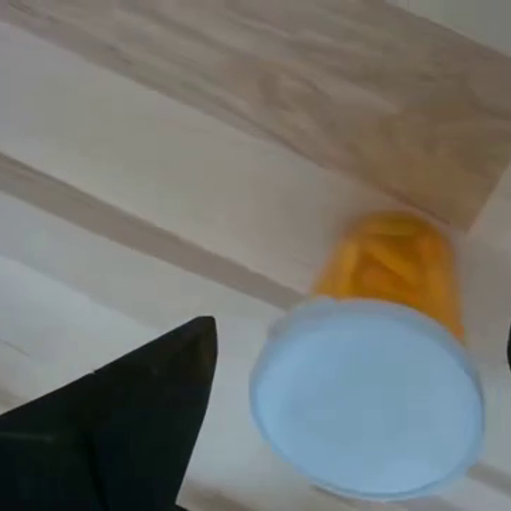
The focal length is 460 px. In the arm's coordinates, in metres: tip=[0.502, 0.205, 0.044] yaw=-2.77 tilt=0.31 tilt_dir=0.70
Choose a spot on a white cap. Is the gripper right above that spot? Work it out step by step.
White cap: at (368, 402)
Going straight down, the gripper lands at: (365, 336)
Error right in the image ≈ 0.005 m
Error up in the image ≈ 0.001 m
Image right, in the arm's axes = (cos(yaw), sin(yaw)) = (cos(-2.77), sin(-2.77)) = (-0.932, -0.363)
Image up, in the arm's axes = (-sin(yaw), cos(yaw)) = (0.363, -0.932)
Move = error right × image right + error up × image up = 0.005 × (-0.932, -0.363) + 0.001 × (0.363, -0.932) = (-0.004, -0.003) m
New position = tip + move = (0.502, 0.205) + (-0.004, -0.003) = (0.498, 0.202) m
Length of the move = √((-0.004)² + (-0.003)²) = 0.005 m
Lined up (within 0.02 m)? 0.005 < 0.02, so yes
